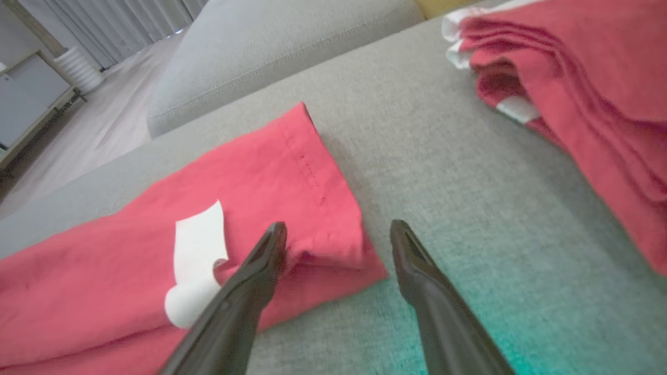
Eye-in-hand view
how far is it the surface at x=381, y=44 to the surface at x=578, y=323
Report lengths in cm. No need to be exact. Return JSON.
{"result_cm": 27}

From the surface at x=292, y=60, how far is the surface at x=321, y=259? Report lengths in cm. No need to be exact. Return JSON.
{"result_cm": 42}

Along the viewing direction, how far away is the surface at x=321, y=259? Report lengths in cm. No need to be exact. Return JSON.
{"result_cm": 9}

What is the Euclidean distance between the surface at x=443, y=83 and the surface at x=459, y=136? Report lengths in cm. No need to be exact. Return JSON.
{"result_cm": 6}

